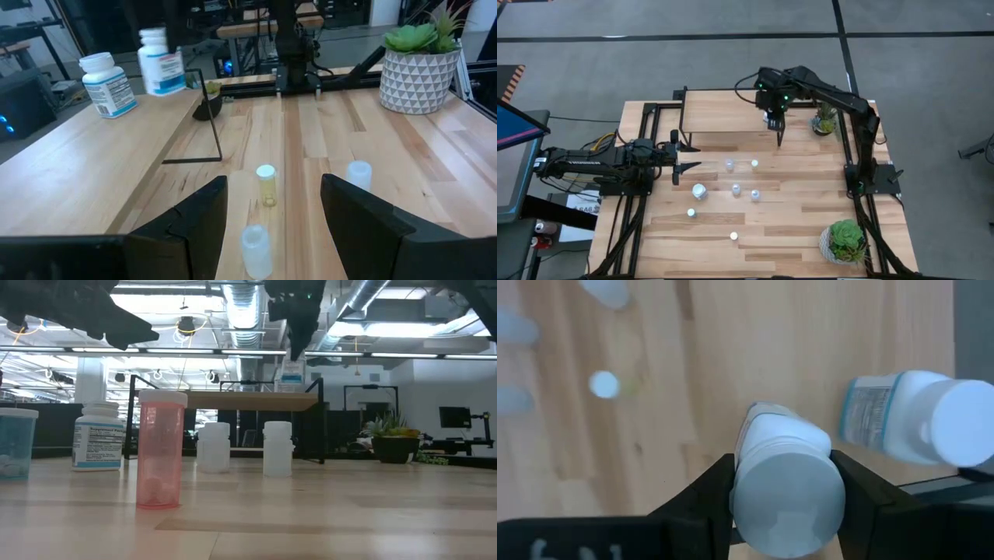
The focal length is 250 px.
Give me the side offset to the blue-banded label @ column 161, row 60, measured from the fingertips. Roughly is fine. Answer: Approximately 0.13 meters to the left.
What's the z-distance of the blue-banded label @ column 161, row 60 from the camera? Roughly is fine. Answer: I'd estimate 0.33 meters.
